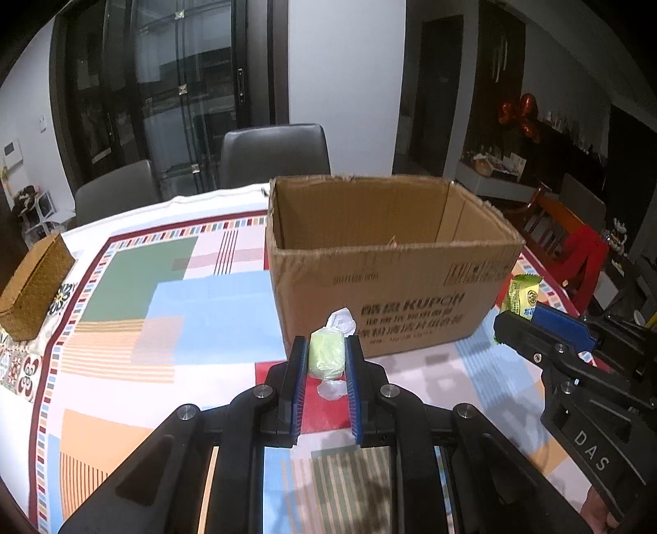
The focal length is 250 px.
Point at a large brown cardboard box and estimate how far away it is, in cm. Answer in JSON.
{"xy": [418, 258], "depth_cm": 17.2}
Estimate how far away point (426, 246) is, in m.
0.167
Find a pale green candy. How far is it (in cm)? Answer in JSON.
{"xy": [327, 341], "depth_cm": 12.0}
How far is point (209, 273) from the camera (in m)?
0.368
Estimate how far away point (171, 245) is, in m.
0.428
